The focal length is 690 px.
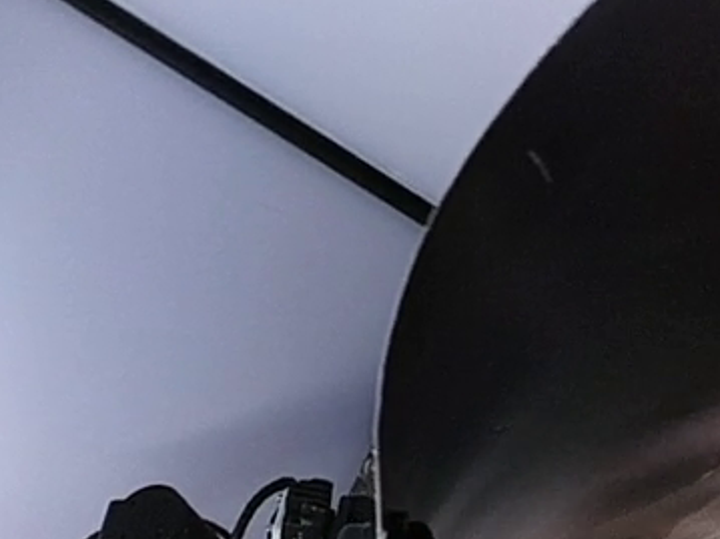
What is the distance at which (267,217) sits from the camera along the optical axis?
3.297 ft

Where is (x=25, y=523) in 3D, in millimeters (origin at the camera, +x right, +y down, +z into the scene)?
(-469, 366, 850)

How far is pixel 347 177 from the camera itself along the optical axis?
3.443 ft

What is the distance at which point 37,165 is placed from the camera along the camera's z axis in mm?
872

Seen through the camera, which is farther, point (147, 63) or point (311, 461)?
point (311, 461)

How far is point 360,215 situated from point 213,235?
0.232m

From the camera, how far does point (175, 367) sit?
943 mm

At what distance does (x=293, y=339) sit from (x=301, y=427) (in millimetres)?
134

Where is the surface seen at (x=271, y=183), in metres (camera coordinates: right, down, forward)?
(-0.131, -0.127, 1.009)

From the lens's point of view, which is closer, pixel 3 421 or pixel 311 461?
pixel 3 421

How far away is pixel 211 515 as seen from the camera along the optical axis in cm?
95.4

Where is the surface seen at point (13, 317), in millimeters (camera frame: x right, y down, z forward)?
(-471, 73, 855)

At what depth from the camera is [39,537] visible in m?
0.856

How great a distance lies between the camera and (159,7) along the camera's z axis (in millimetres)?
857

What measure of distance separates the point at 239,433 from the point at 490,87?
0.603 metres

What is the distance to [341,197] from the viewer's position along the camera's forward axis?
1.052m

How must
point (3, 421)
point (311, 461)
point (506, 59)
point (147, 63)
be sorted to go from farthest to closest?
point (311, 461)
point (147, 63)
point (3, 421)
point (506, 59)

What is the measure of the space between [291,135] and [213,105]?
0.125 metres

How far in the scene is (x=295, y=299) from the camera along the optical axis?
3.333ft

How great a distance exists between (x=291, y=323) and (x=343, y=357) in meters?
0.097

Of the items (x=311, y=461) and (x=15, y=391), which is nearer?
(x=15, y=391)

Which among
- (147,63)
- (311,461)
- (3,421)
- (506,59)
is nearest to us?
(506,59)

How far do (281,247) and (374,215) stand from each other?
0.520 ft
